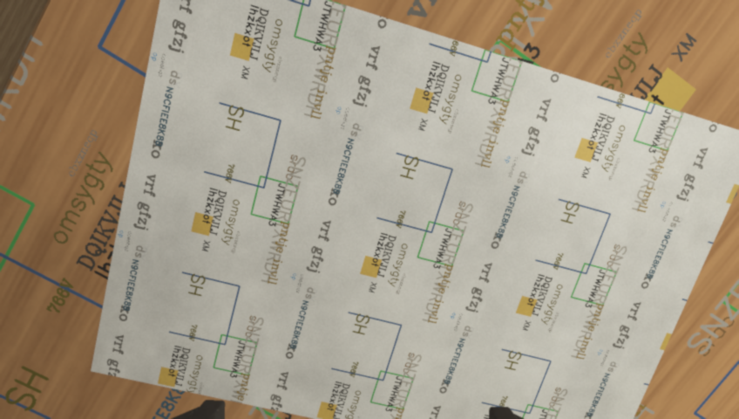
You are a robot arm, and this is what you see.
(1) Please tell me the depth of point (64,415) as seen from the camera.
Options: 0.273 m | 0.125 m | 0.598 m | 1.309 m
Solution: 0.273 m
(2) Tell me if point (72,144) is nearer to the camera than 0.11 m.
Options: Yes | No
Solution: No
(3) What's the distance from my viewpoint to point (321,99)?
Options: 0.242 m | 0.169 m
Solution: 0.242 m
(4) Which is nearer to us in this shot, point (626,375) or point (37,106)?
Options: point (626,375) | point (37,106)
Solution: point (37,106)
